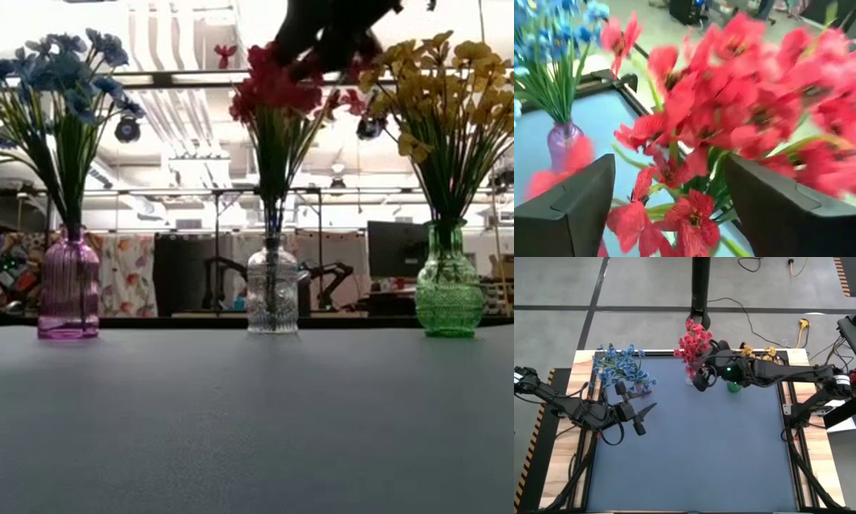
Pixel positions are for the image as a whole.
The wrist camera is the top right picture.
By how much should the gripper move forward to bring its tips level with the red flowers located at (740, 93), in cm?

1.7cm

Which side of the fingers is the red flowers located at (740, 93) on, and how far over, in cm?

Right 3.1cm

